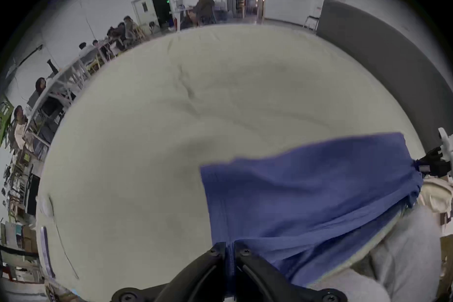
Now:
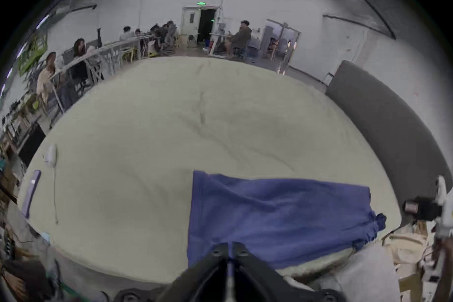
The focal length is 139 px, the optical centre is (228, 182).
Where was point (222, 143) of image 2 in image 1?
[227, 116]
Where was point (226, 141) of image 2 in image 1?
[230, 111]
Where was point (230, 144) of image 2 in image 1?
[238, 113]
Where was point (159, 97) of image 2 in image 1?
[132, 90]
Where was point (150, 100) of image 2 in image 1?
[124, 98]
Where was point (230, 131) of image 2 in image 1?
[231, 97]
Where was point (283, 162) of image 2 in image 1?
[310, 119]
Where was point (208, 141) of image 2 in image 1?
[208, 119]
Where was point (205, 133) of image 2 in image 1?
[200, 109]
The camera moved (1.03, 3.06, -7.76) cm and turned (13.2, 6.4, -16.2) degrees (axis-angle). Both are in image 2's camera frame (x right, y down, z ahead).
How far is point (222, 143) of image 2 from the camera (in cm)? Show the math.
Match in image 1: (227, 116)
Lens distortion: too large to triangulate
Depth ≈ 31.6 cm
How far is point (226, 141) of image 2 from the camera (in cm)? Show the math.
Match in image 1: (230, 111)
Lens distortion: too large to triangulate
Depth ≈ 32.3 cm
